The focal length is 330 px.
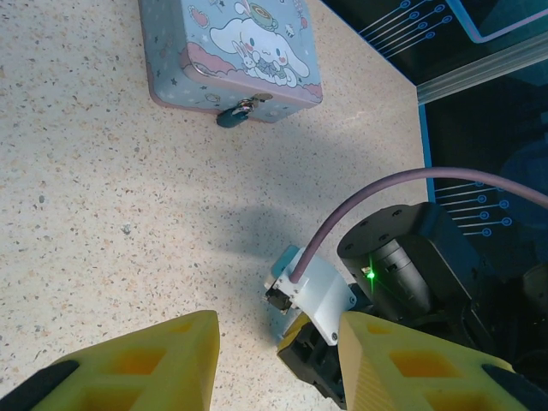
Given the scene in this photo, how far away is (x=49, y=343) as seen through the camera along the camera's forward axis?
228 millimetres

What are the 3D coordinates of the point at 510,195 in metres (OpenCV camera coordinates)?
(0.492, -0.019, 0.685)

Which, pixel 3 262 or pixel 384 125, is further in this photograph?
pixel 384 125

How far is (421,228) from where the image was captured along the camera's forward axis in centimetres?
18.8

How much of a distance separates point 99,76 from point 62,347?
216 mm

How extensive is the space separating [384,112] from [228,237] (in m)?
0.465

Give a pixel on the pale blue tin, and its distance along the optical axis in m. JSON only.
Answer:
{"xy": [231, 51], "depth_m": 0.289}

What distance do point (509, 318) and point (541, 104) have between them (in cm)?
67.2

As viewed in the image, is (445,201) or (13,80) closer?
(13,80)

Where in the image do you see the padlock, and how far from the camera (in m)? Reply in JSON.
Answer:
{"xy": [231, 116], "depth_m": 0.347}

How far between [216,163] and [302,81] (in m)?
0.127

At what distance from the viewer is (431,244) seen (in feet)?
0.594

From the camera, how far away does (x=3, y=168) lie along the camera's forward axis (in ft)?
0.743

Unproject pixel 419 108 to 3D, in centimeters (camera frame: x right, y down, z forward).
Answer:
(35.8, -23.9, 81.8)

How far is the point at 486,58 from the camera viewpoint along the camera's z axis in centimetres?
73.2

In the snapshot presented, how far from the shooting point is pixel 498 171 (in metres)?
0.710

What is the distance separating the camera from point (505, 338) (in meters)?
0.194

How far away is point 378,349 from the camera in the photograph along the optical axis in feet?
0.223
